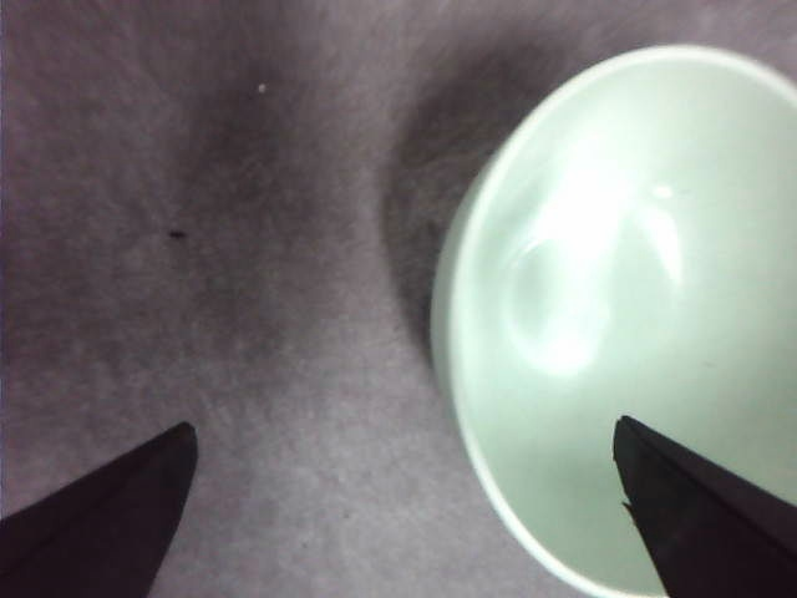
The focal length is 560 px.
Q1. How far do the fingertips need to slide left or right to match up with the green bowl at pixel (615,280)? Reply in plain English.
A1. The lateral offset of the green bowl at pixel (615,280) from the gripper fingertips is 6.7 cm to the right.

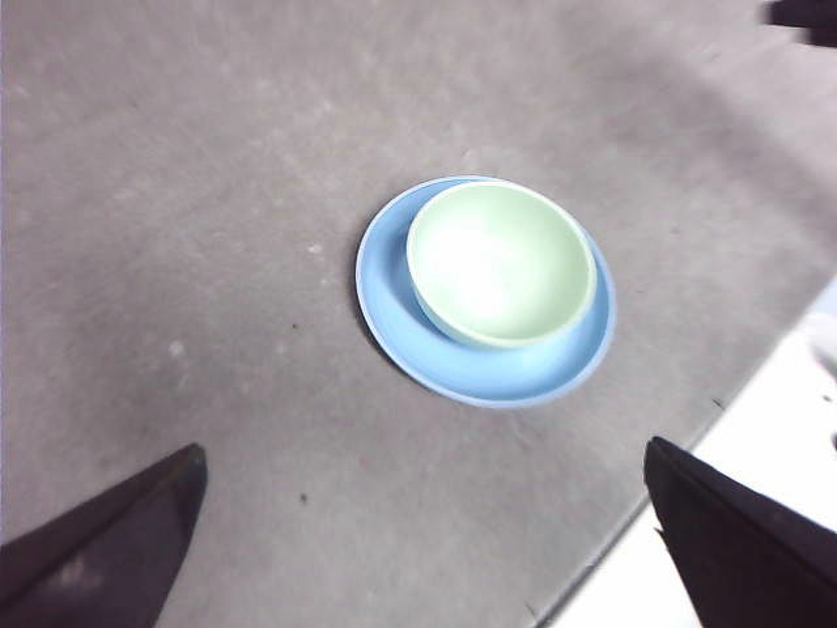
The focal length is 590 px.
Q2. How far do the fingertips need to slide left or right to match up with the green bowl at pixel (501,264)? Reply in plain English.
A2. The lateral offset of the green bowl at pixel (501,264) from the gripper fingertips is 5.9 cm to the right.

